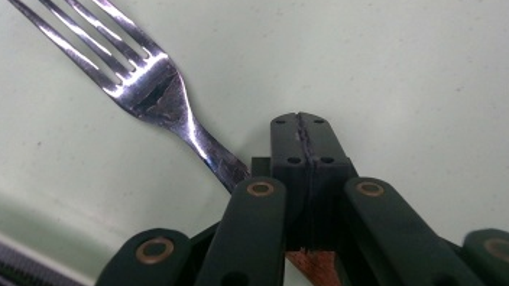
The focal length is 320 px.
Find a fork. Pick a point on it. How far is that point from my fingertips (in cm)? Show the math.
Where the fingertips would meet: pixel (302, 158), depth ≈ 11.2 cm
Fork: pixel (145, 88), depth ≈ 11.1 cm
Forward = object depth − fingertip depth = 11.1 − 11.2 = -0.1 cm
Right of the fingertips ≈ -5.6 cm
Down from the fingertips ≈ -2.5 cm
Straight-line distance = √(forward² + right² + down²) = √((-0.1)² + (-5.6)² + (-2.5)²) = 6.1 cm
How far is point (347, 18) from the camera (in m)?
0.113
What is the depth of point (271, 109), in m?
0.112
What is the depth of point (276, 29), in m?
0.112
